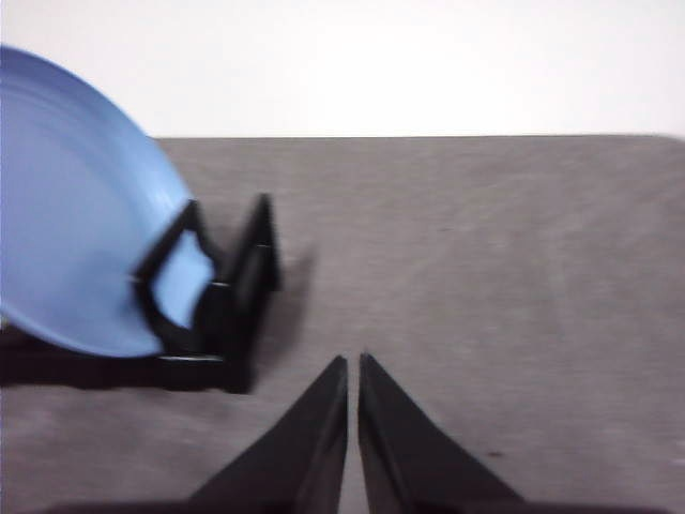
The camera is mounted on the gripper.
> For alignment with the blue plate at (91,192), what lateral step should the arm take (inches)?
Should be 6.9 in left.
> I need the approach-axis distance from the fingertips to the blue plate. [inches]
8.6 in or so.
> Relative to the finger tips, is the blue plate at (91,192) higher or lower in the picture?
In the picture, the blue plate at (91,192) appears higher than the finger tips.
